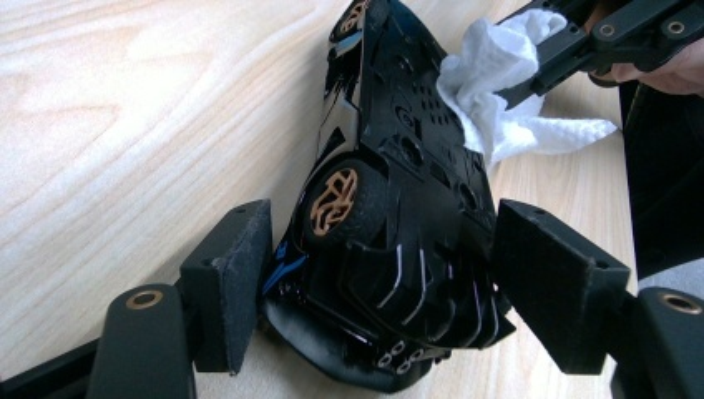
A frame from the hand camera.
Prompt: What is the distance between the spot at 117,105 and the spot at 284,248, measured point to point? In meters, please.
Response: 0.078m

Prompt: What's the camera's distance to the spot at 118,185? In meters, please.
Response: 0.100m

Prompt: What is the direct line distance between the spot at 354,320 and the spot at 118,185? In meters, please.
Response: 0.076m

